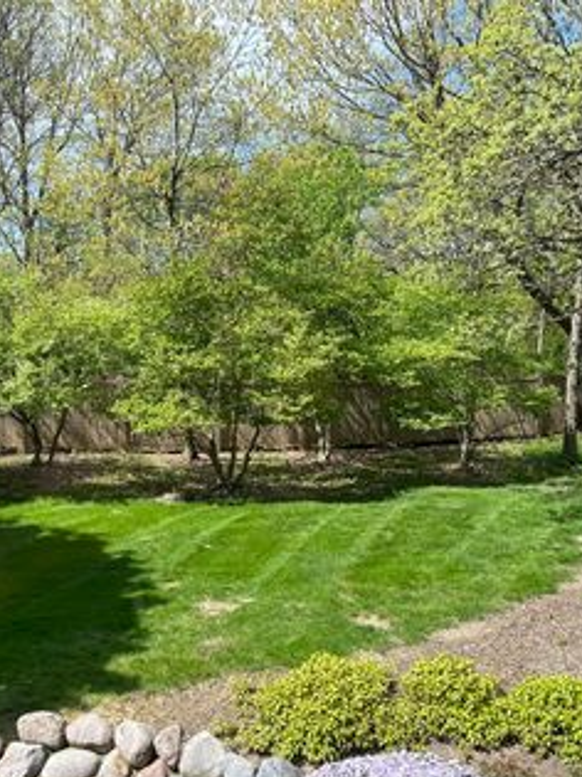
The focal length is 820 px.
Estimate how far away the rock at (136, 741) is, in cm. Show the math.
Edge pixels: (134, 720), (134, 768)
Actual size ~ 34.1 cm
Size in pixels = 768 - 720 = 48 px
Distance from the camera = focal length * actual size / size in pixels = 820 * 34.1 / 48 = 582.5 cm
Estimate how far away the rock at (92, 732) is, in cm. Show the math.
Edge pixels: (65, 732), (113, 732)
Actual size ~ 35.2 cm
Size in pixels = 113 - 65 = 48 px
Distance from the camera = focal length * actual size / size in pixels = 820 * 35.2 / 48 = 601.3 cm
